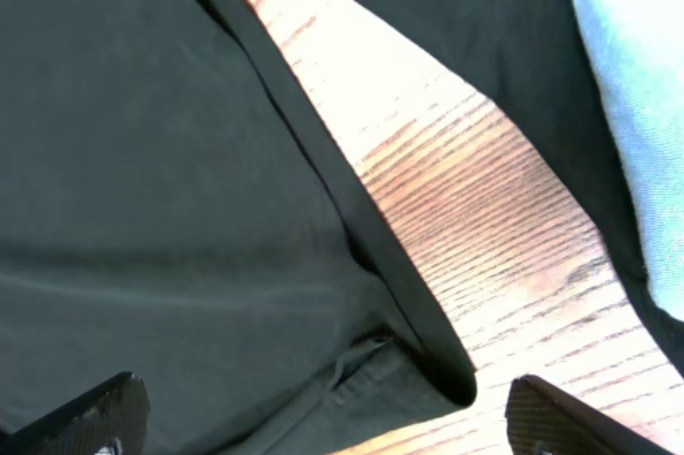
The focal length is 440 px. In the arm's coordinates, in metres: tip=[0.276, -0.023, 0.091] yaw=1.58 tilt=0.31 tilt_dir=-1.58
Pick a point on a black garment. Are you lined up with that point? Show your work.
Black garment: at (505, 39)
Going straight down, the gripper lands at: (401, 227)
Offset right in the picture ≈ 0.030 m
Offset up in the picture ≈ 0.072 m
Picture right, in the arm's axes = (cos(yaw), sin(yaw)) = (cos(1.58), sin(1.58)) = (-0.009, 1.000)
Picture up, in the arm's axes = (-sin(yaw), cos(yaw)) = (-1.000, -0.009)
Move = offset right × picture right + offset up × picture up = 0.030 × (-0.009, 1.000) + 0.072 × (-1.000, -0.009) = (-0.072, 0.029) m
Goal = tip + move = (0.276, -0.023) + (-0.072, 0.029) = (0.204, 0.006) m
Length of the move = √((-0.072)² + 0.029²) = 0.078 m
Lined up (within 0.02 m)? 0.078 ≥ 0.02, so no
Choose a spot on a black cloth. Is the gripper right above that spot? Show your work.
Black cloth: at (146, 234)
Going straight down, the gripper lands at: (401, 227)
Offset right in the picture ≈ -0.135 m
Offset up in the picture ≈ -0.024 m
Picture right, in the arm's axes = (cos(yaw), sin(yaw)) = (cos(1.58), sin(1.58)) = (-0.009, 1.000)
Picture up, in the arm's axes = (-sin(yaw), cos(yaw)) = (-1.000, -0.009)
Move = offset right × picture right + offset up × picture up = -0.135 × (-0.009, 1.000) + (-0.024) × (-1.000, -0.009) = (0.025, -0.135) m
Goal = tip + move = (0.276, -0.023) + (0.025, -0.135) = (0.301, -0.158) m
Length of the move = √(0.025² + (-0.135)²) = 0.137 m
Lined up (within 0.02 m)? 0.137 ≥ 0.02, so no
